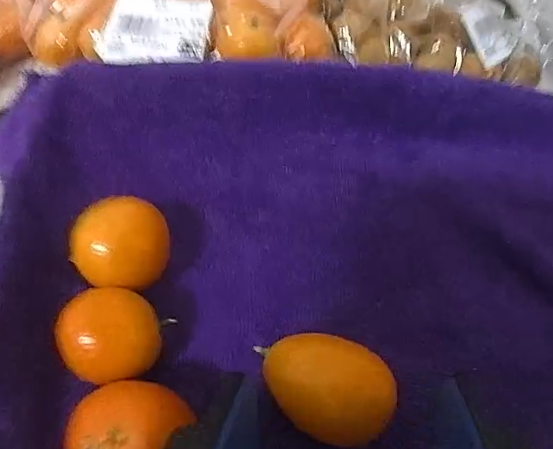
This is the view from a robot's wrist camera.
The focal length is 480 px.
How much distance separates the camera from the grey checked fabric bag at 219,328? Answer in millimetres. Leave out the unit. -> Not in the image.
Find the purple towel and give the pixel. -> 396,191
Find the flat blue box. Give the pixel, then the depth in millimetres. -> Not found.
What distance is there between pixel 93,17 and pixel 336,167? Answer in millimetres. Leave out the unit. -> 154
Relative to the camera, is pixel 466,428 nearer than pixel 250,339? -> Yep.
